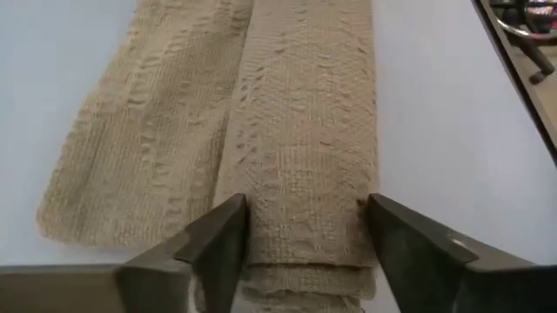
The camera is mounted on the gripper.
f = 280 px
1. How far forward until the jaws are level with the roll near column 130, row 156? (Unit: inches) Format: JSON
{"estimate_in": 1.1}
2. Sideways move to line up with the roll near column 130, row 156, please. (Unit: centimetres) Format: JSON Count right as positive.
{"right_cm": -8.1}
